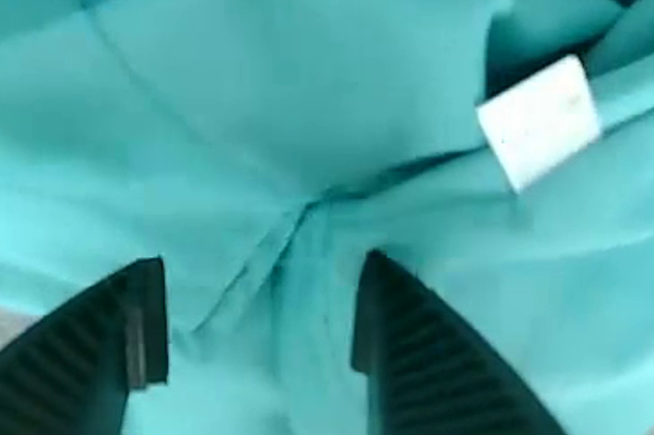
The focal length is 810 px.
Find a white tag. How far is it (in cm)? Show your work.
Location: (538, 119)
Endpoints: (493, 152), (592, 95)
Size in pixels = sqrt((592 - 493)**2 + (152 - 95)**2) = 114 px
Physical size ~ 1.9 cm
Distance = focal length * physical size / size in pixels = 810 * 1.9 / 114 = 13.5 cm
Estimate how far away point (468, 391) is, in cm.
9.8
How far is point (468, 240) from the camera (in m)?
0.137
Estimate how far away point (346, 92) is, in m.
0.141
